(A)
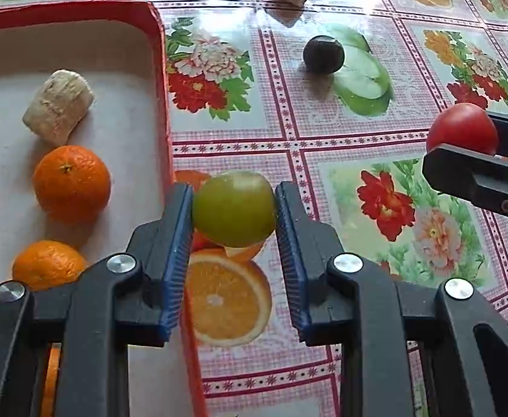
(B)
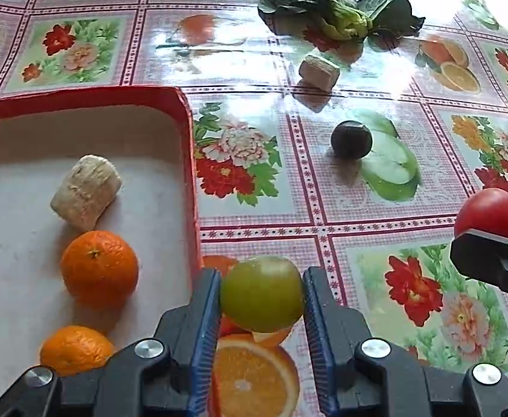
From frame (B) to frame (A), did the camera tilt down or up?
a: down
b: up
a
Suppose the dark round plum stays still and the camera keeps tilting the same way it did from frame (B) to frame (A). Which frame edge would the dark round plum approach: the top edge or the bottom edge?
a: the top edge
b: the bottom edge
a
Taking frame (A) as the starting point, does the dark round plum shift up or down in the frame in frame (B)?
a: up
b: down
b
